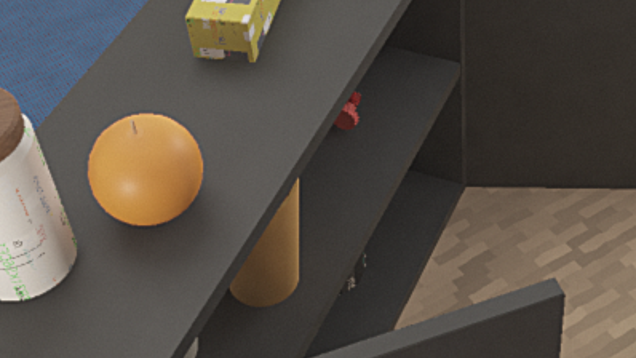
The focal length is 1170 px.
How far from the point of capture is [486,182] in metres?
1.173

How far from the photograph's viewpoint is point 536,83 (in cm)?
106.7

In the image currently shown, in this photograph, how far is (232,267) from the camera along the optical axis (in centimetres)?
71.3

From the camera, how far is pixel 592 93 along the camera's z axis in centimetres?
106.8

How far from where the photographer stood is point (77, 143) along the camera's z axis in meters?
0.793

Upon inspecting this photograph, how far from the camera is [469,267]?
1.115 meters

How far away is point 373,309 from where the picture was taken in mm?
1076

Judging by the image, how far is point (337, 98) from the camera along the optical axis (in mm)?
798

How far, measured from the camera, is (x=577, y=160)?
113.5 centimetres
